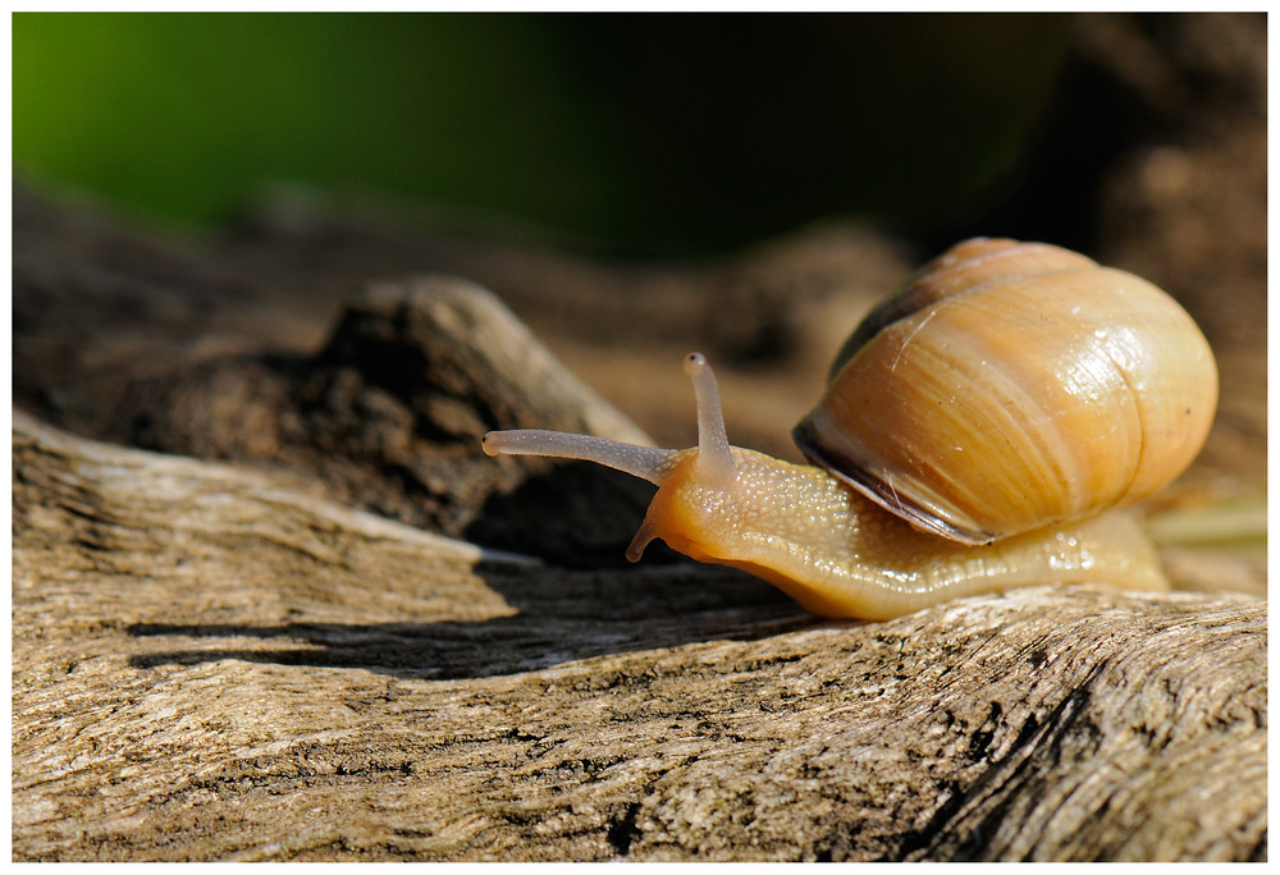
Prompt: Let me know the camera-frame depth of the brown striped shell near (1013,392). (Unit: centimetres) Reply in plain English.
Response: In camera coordinates, the brown striped shell near (1013,392) has a depth of 6.1 centimetres.

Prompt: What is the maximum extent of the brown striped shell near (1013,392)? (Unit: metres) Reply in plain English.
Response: A ruler laid along the brown striped shell near (1013,392) would read about 0.021 metres.

